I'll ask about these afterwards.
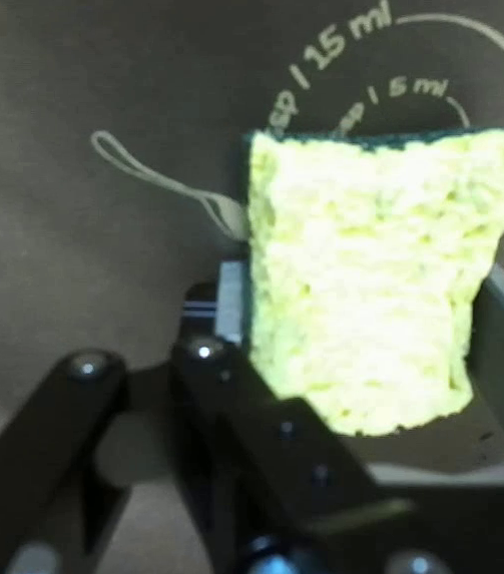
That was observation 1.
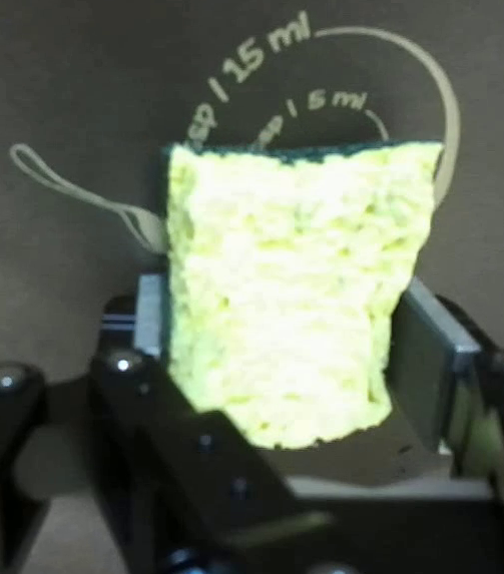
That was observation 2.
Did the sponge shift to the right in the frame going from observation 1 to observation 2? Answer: no
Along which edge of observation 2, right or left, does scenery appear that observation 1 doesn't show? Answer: right
